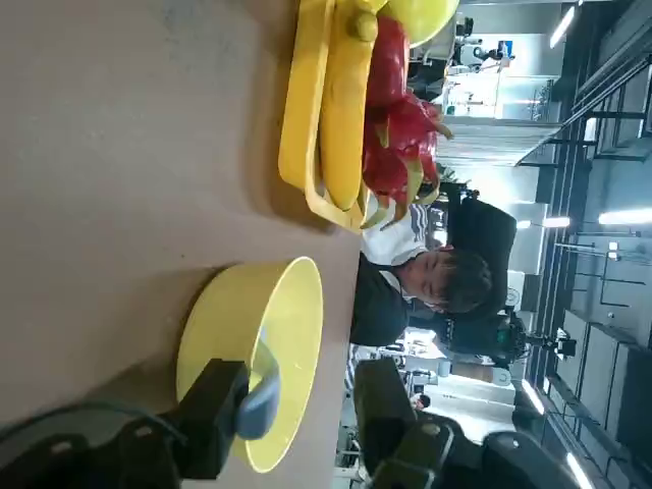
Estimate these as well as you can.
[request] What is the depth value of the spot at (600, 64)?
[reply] 18.1 feet
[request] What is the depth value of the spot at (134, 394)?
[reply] 0.6 feet
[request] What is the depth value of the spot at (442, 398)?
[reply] 19.5 feet
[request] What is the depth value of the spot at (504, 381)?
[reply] 6.8 feet
